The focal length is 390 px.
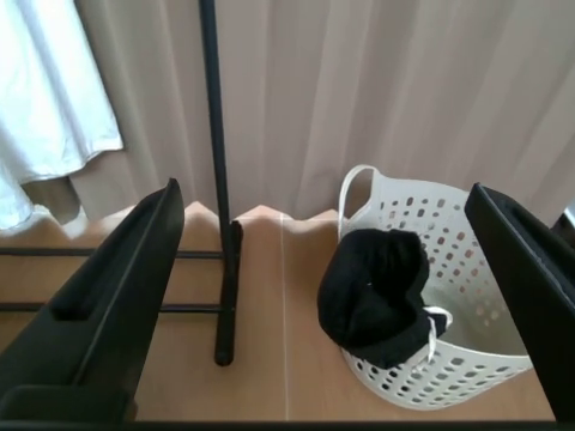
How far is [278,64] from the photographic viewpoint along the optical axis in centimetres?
84.5

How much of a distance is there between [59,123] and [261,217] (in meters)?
0.587

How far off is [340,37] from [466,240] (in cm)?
50.7

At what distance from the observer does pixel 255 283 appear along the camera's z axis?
1006 mm

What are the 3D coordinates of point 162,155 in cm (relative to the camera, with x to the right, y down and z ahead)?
(-30.3, -14.8, 96.1)

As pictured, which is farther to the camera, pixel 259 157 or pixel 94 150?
pixel 259 157

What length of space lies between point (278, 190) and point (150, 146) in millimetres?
358

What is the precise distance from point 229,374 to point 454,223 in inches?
23.14

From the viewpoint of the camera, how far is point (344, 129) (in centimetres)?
94.1

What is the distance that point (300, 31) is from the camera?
766mm

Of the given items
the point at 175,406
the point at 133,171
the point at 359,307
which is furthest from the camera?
the point at 133,171

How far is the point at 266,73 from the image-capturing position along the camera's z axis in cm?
87.6

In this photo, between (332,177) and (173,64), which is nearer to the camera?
(173,64)

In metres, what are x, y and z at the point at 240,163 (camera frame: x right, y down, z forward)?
(-0.118, -0.132, 0.996)

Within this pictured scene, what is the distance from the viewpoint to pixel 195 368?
0.842 meters

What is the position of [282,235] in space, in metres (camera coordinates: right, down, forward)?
(-0.014, 0.056, 1.132)

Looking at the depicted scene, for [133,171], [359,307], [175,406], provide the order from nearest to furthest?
[359,307]
[175,406]
[133,171]

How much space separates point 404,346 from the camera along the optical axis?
0.528 m

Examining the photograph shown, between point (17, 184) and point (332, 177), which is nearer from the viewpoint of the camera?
point (17, 184)

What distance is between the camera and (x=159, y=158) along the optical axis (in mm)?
960

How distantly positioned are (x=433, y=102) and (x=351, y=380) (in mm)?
643

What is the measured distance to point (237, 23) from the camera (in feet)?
2.475

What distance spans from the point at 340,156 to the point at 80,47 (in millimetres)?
608
